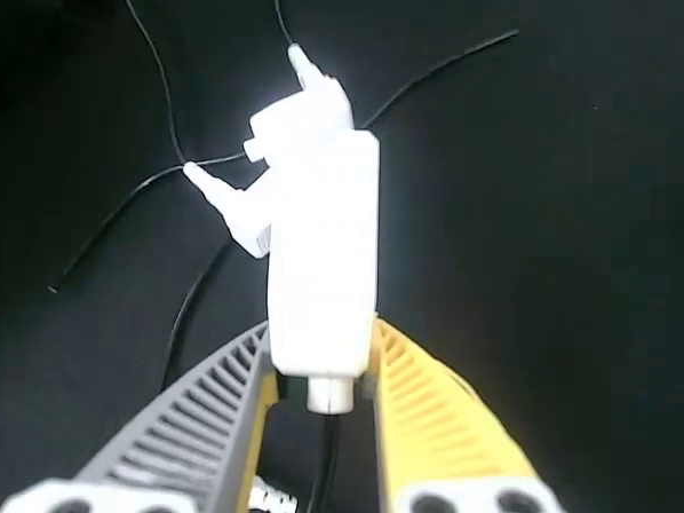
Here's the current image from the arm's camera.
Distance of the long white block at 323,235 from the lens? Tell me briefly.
The long white block at 323,235 lies at roughly 11.1 cm from the camera.
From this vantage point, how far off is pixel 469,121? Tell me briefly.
From where the picture was taken, pixel 469,121 is about 26.0 cm away.
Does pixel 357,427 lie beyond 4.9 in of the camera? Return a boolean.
true
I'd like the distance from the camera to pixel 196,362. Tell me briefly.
The camera is separated from pixel 196,362 by 24.0 cm.
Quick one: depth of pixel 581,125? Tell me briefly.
The range from the camera to pixel 581,125 is 25.9 cm.
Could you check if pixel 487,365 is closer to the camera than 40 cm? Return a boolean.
true
